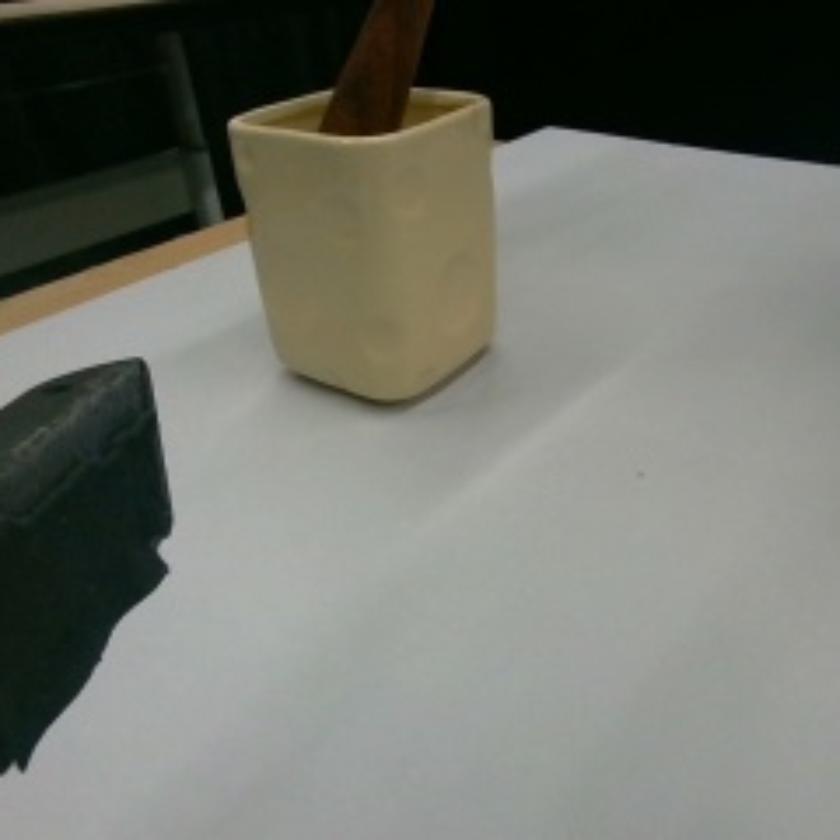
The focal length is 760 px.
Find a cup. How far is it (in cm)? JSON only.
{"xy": [365, 204], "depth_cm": 26.2}
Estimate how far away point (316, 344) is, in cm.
30.9
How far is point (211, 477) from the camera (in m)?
0.279
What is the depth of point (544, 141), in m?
0.663
